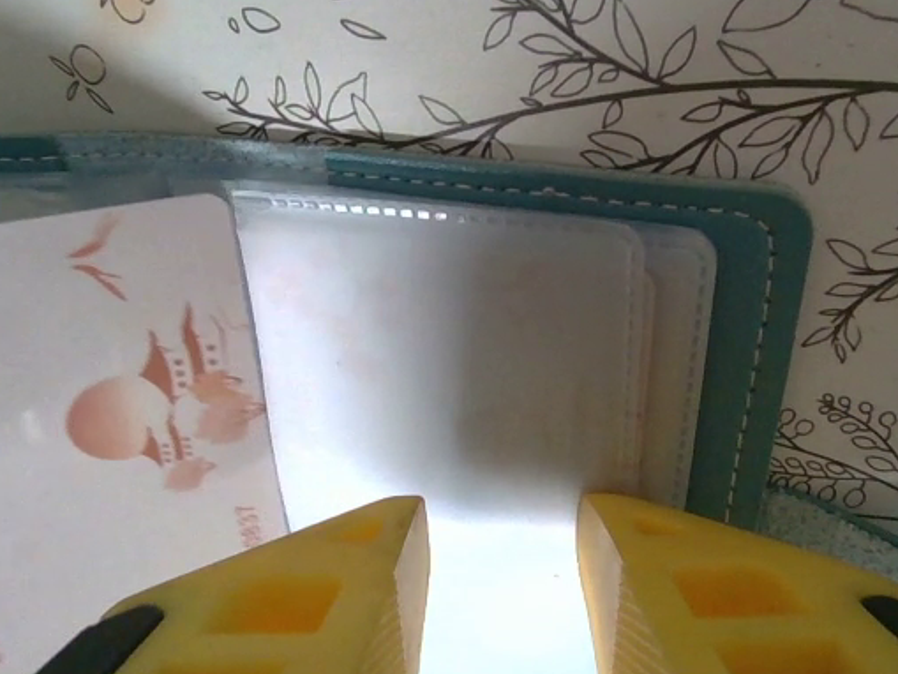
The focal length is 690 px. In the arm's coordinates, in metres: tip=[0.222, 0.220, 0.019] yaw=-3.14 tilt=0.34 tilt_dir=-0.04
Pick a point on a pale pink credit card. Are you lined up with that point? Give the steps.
Pale pink credit card: at (101, 449)
Going straight down, the gripper lands at: (521, 498)
Gap right in the image ≈ -0.047 m
Gap up in the image ≈ 0.015 m
Image right, in the arm's axes = (cos(yaw), sin(yaw)) = (cos(-3.14), sin(-3.14)) = (-1.000, -0.002)
Image up, in the arm's axes = (-sin(yaw), cos(yaw)) = (0.002, -1.000)
Move = gap right · image right + gap up · image up = -0.047 · (-1.000, -0.002) + 0.015 · (0.002, -1.000) = (0.047, -0.015) m
New position = tip + move = (0.222, 0.220) + (0.047, -0.015) = (0.269, 0.205) m
Distance to move = √(0.047² + (-0.015)²) = 0.049 m
Lined up (within 0.02 m)? 0.049 ≥ 0.02, so no
